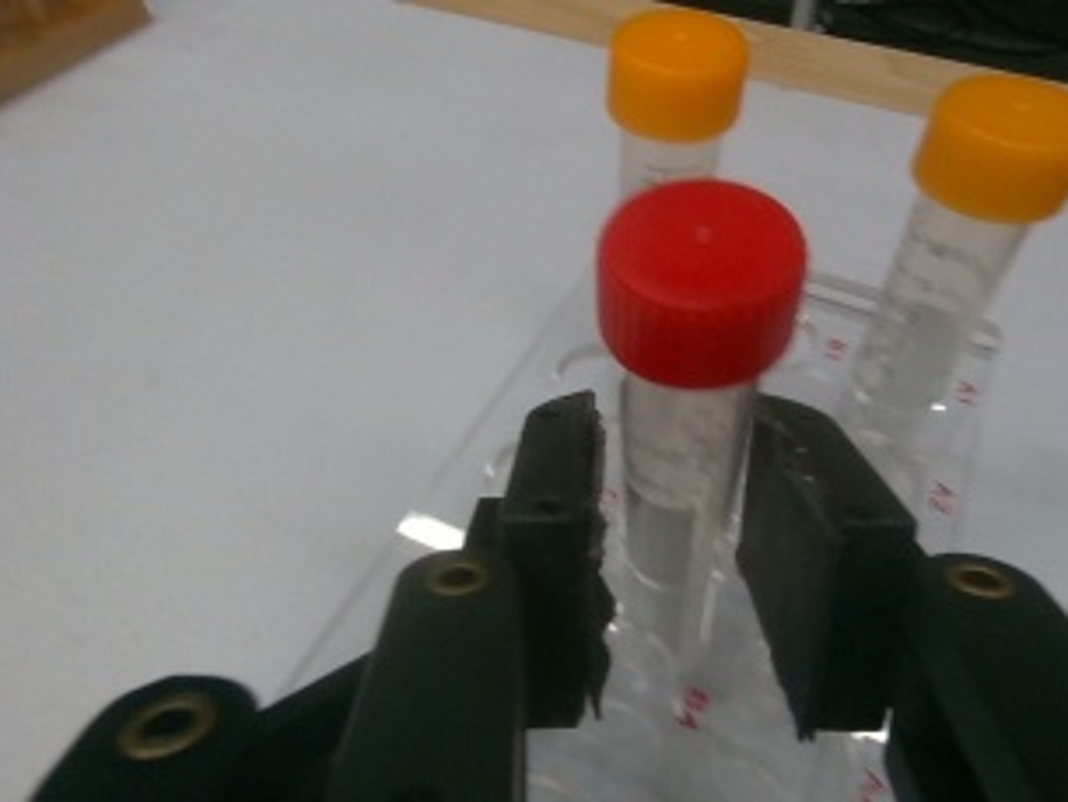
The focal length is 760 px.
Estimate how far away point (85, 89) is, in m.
0.334
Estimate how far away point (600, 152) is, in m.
0.303
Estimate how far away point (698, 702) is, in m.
0.164
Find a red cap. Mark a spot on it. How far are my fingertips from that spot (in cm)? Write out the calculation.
Where the fingertips would meet: at (657, 478), depth ~ 11.2 cm
Red cap: at (705, 239), depth ~ 6.1 cm
Ahead = object depth - fingertip depth = 6.1 - 11.2 = -5.1 cm
Right of the fingertips ~ 0.0 cm
Down from the fingertips ~ -2.3 cm
Total distance = sqrt(ahead**2 + right**2 + down**2) = sqrt((-5.1)**2 + 0.0**2 + (-2.3)**2) = 5.6 cm
